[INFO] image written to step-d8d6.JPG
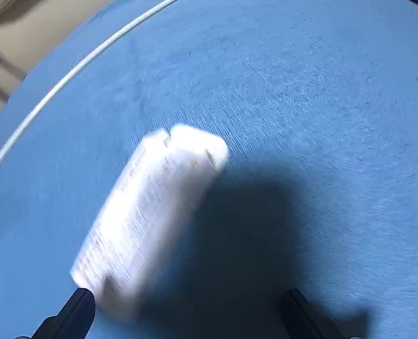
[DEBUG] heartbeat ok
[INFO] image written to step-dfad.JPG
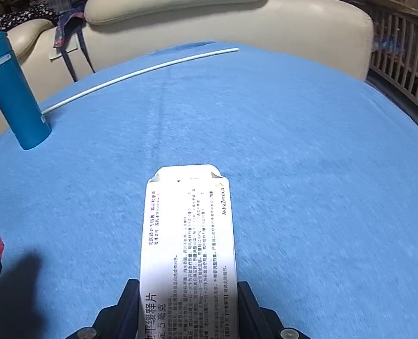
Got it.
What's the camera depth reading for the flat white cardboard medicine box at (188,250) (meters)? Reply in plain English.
It's 0.114 m away.
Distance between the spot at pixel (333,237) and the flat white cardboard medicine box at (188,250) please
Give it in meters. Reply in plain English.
It comes to 0.142 m.
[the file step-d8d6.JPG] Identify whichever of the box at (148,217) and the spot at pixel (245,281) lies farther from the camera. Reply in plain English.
The box at (148,217) sits farther back.
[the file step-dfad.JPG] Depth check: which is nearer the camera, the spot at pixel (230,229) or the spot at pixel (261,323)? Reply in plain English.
The nearer one is the spot at pixel (261,323).
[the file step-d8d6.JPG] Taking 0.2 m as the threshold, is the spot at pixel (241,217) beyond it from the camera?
no
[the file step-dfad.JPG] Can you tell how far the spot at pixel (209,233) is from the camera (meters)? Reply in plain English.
It's 0.119 m away.
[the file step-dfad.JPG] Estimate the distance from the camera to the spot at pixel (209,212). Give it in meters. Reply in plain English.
Depth: 0.126 m.
